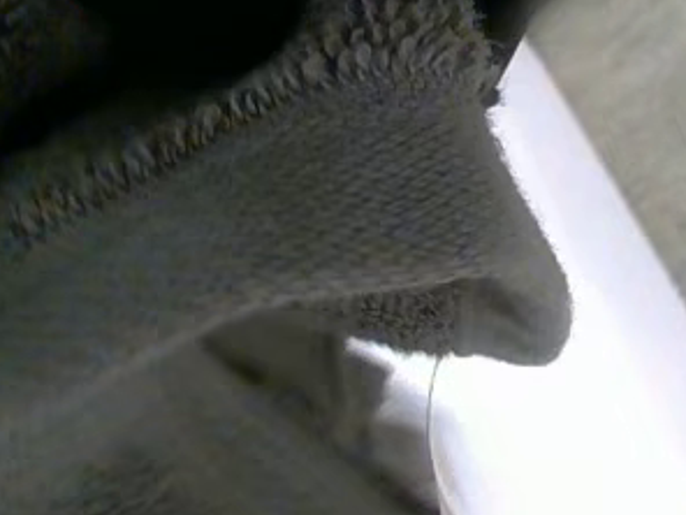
Operator: Is the point at (575,202) nearer than 0.3 m to the camera or not?
Robot: No
Operator: How much distance separates the camera from the point at (654,474) in m? Leave out the unit.
Robot: 0.441
Operator: Is the gap between the camera and the point at (557,31) smaller than 2 m?
Robot: Yes
Operator: which is nearer, the point at (617,96) or the point at (643,325)
Robot: point at (643,325)
Operator: I want to know how far the point at (624,351) is from the camera. Report lengths in m. Leave out the unit.
Robot: 0.516
Operator: How far does the point at (643,325) sit from the point at (617,96) in m? Leave out the unit.
Robot: 0.278
